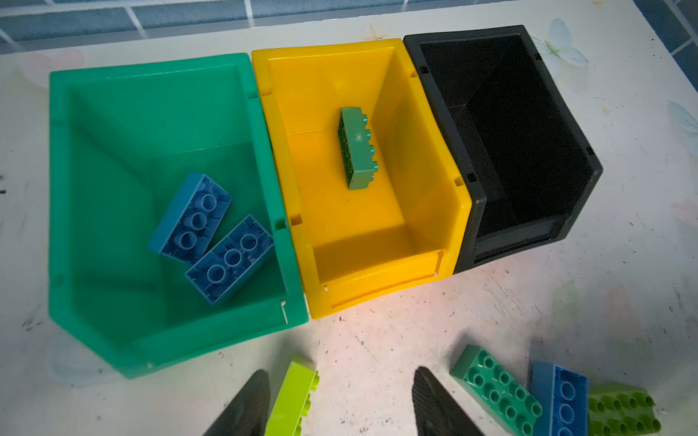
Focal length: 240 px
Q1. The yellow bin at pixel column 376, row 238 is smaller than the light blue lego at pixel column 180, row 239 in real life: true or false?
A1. False.

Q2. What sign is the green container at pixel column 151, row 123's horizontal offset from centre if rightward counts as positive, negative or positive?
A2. Negative.

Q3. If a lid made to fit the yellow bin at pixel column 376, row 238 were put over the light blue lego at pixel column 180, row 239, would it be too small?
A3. No.

